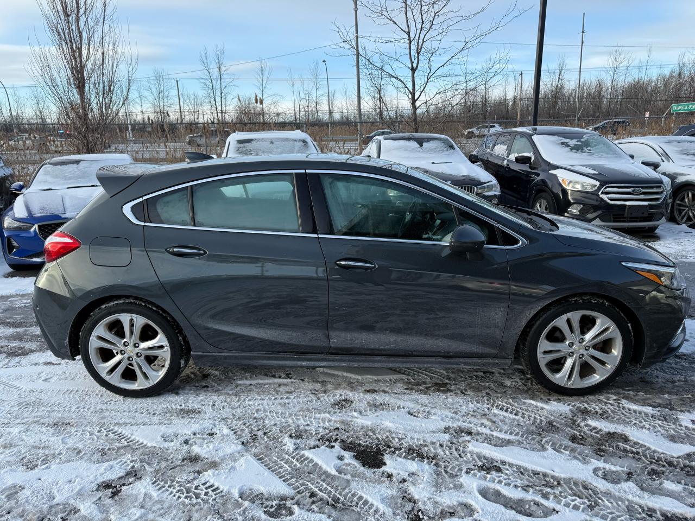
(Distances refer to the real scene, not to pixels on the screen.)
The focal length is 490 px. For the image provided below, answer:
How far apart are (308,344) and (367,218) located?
0.94 metres

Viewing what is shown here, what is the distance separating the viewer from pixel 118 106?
40.9 ft

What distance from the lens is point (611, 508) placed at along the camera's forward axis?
93.0 inches

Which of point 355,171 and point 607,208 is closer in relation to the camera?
point 355,171

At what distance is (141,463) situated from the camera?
275cm

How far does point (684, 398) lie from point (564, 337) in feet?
3.11

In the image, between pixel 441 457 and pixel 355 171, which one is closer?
pixel 441 457

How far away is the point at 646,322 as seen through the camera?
327 cm

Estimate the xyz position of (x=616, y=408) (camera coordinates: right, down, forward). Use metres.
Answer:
(1.78, 0.98, 3.24)

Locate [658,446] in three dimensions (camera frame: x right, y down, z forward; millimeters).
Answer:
(1795, 1077, 2830)

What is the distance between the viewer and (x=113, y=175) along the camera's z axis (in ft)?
11.3

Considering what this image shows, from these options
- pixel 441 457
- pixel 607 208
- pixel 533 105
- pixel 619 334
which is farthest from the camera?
pixel 533 105

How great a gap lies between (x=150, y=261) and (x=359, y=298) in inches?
55.6

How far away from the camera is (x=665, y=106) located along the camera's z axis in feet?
105

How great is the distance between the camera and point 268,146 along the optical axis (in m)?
9.16

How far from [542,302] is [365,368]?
1.44m

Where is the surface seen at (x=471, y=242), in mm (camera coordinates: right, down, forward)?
(783, -111, 3092)

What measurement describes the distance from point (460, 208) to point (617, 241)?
1.23 m

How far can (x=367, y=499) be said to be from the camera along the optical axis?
8.03 feet

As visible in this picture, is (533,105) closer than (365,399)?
No

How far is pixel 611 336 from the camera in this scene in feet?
10.8

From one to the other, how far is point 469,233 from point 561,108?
36.3m

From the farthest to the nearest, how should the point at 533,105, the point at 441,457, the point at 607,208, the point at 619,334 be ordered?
the point at 533,105
the point at 607,208
the point at 619,334
the point at 441,457
